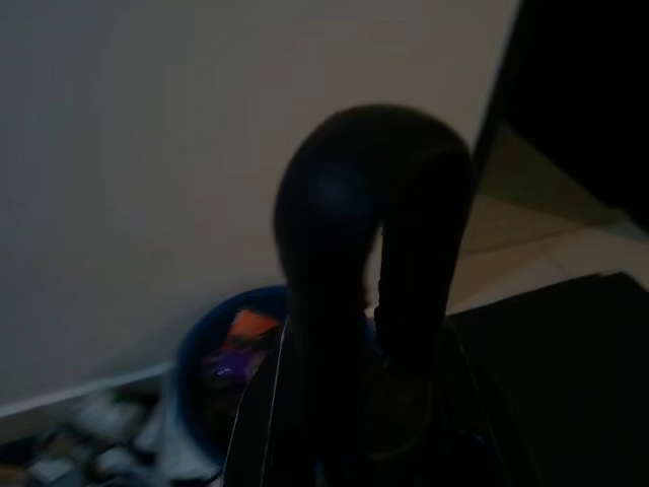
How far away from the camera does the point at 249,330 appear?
0.577 m

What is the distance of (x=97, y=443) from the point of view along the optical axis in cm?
60.0

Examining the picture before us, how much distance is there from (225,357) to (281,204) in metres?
0.474

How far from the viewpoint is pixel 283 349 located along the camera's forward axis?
0.259ft

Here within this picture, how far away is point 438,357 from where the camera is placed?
74 mm

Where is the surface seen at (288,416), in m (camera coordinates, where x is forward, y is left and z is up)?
(0.067, 0.006, -0.029)

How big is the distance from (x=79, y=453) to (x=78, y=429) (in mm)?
33

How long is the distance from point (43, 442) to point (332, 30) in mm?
683

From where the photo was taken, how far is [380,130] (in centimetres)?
6.6

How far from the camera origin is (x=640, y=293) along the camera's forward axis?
0.830 m

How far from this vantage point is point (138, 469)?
58.8 cm

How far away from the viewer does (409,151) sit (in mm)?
63

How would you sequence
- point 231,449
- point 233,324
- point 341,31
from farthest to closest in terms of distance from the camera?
point 233,324 > point 341,31 > point 231,449

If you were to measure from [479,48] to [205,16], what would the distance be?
12.20 inches

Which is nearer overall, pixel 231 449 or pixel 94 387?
pixel 231 449

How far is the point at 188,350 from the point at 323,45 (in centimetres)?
39.2

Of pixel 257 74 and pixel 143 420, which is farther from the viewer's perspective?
pixel 143 420

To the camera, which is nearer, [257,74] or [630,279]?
[257,74]

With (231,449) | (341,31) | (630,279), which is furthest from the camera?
(630,279)

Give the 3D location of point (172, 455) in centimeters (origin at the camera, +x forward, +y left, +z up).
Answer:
(57.8, 21.2, -30.6)

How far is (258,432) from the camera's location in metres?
0.065

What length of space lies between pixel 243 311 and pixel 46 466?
35.6 centimetres

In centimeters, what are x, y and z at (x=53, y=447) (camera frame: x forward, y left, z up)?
(59.0, 38.8, -30.0)
